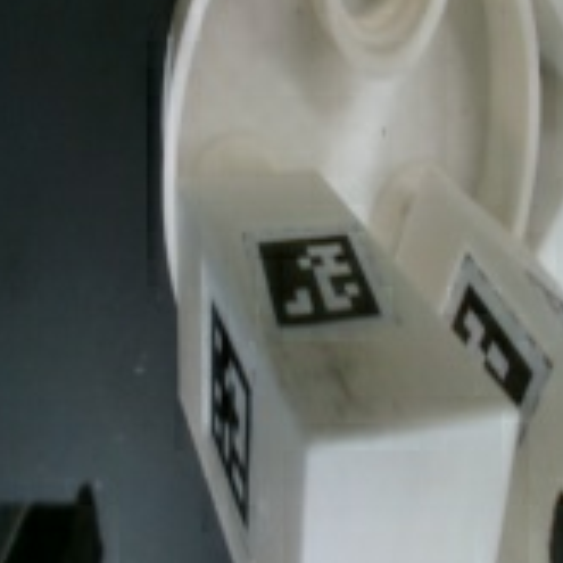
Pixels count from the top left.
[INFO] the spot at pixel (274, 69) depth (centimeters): 15
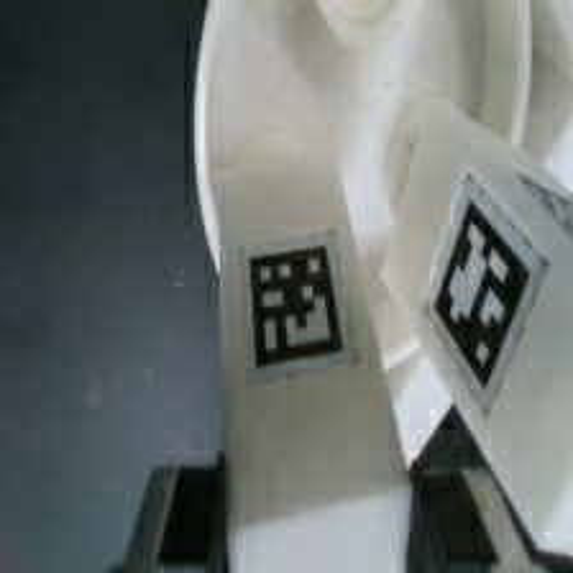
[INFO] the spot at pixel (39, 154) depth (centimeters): 14
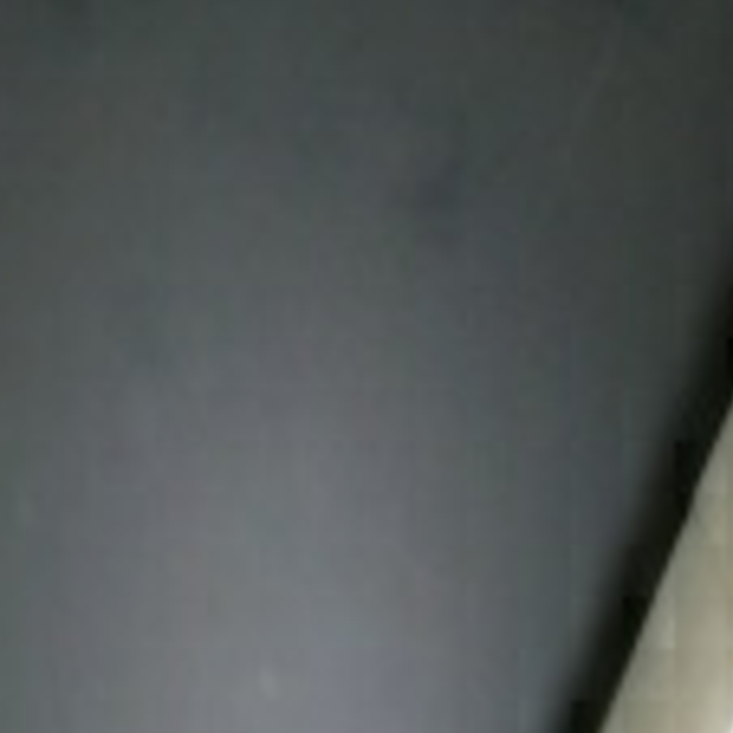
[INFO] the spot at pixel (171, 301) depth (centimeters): 17
